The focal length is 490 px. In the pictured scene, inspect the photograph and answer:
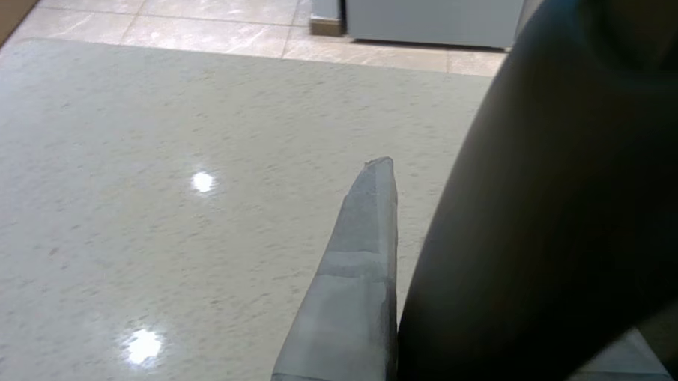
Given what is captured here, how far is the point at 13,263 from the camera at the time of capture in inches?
15.10

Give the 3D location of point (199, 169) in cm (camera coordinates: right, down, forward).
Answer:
(-11.5, -1.7, 43.0)

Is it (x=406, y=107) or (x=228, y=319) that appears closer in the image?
(x=228, y=319)

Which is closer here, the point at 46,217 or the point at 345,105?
the point at 46,217

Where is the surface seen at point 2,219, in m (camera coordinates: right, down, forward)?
(-0.258, 0.023, 0.407)

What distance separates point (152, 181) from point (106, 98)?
0.117 meters

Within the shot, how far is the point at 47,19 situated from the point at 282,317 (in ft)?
7.329

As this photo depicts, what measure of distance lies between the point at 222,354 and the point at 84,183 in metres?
0.196

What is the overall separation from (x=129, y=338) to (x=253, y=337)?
0.273ft

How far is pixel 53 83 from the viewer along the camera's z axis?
49.9cm

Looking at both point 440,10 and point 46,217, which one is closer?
point 46,217

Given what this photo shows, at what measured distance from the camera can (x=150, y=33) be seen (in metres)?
2.050

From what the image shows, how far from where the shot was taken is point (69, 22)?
210.3 centimetres

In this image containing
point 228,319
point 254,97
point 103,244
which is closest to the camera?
point 228,319

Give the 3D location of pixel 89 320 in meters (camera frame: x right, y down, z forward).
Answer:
(-0.170, 0.090, 0.354)

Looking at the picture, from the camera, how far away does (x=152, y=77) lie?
500mm

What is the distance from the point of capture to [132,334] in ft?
1.138

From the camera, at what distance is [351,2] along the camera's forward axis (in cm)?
181.9

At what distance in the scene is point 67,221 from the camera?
40.4 cm

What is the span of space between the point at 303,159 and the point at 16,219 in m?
0.226

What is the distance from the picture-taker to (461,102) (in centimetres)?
46.3

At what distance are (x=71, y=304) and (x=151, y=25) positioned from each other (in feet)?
6.414

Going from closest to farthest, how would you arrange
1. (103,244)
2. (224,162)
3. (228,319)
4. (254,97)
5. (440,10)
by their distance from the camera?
(228,319) < (103,244) < (224,162) < (254,97) < (440,10)
